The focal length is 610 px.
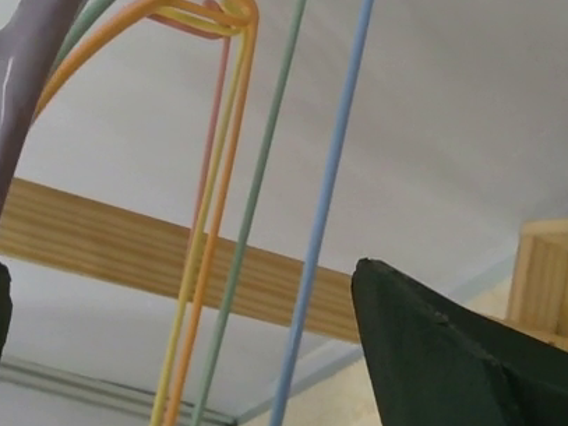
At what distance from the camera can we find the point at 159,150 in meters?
0.56

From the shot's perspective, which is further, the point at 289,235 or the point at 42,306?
the point at 42,306

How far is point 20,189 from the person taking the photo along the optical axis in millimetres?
350

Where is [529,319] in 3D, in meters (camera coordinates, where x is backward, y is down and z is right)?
(-0.560, 0.091, 0.210)

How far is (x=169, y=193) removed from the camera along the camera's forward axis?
608 mm

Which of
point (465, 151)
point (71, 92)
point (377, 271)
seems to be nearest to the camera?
point (377, 271)

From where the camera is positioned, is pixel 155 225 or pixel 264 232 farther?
pixel 264 232

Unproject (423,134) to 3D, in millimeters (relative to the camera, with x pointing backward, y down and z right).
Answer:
(-545, -69, 119)

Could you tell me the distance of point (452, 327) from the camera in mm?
103

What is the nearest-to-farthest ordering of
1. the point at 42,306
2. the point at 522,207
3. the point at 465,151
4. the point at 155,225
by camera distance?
the point at 155,225 < the point at 465,151 < the point at 522,207 < the point at 42,306

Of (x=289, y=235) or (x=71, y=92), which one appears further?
(x=289, y=235)

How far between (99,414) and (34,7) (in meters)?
0.98

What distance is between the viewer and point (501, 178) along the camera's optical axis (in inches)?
23.06

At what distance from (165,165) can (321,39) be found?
0.662 feet

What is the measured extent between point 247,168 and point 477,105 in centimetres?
20.7

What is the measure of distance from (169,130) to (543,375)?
494 millimetres

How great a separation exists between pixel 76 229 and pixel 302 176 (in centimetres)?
26.9

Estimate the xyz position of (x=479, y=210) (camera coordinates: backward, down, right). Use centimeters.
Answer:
(-62.2, -0.4, 18.8)

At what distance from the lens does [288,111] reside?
527mm

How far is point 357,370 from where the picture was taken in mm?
790

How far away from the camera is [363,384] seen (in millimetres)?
770

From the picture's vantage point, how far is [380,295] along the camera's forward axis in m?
0.13

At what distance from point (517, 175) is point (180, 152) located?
1.019ft
